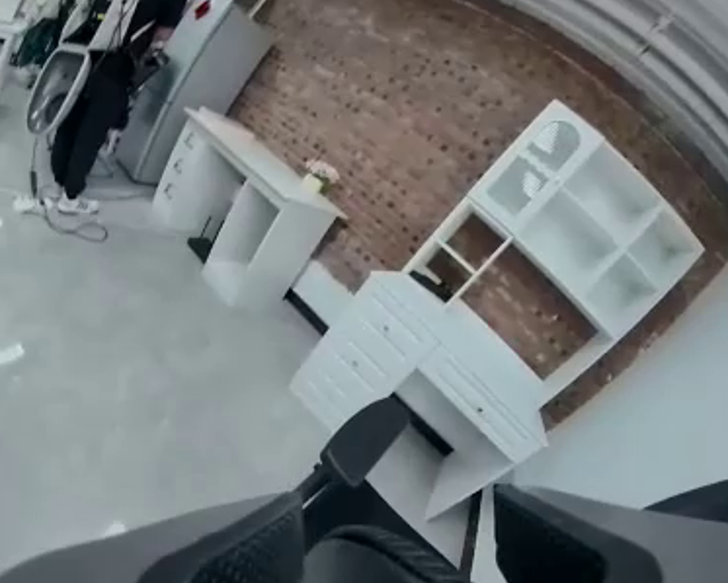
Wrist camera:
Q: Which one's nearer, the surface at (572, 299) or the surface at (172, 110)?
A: the surface at (572, 299)
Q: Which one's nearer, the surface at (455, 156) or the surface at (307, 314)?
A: the surface at (455, 156)
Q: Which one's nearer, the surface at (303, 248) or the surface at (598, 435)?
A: the surface at (598, 435)
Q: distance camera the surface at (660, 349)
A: approx. 1.09 m
